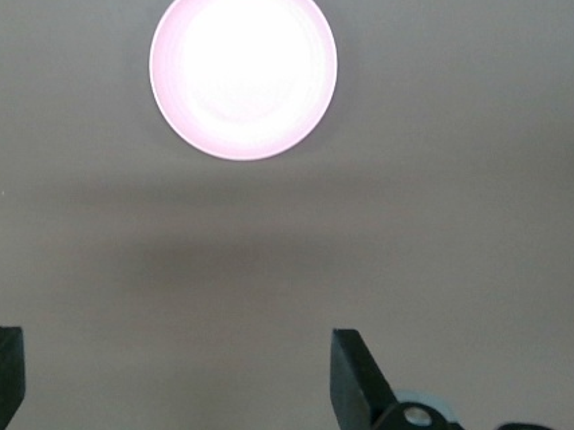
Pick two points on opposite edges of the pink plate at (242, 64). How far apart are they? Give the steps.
Physical size ≈ 19.8 cm
Edges: (149, 64), (337, 64)
Size in the image = 337 - 149 = 188 px
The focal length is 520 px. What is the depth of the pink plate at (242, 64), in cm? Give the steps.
Distance = focal length × physical size / size in the image = 520 × 19.8 / 188 = 54.8 cm
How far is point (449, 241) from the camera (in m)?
0.593
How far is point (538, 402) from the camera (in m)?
0.616
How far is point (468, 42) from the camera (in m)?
0.562
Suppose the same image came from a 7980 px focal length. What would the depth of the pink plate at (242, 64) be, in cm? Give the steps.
Distance = focal length × physical size / size in the image = 7980 × 19.8 / 188 = 840.4 cm
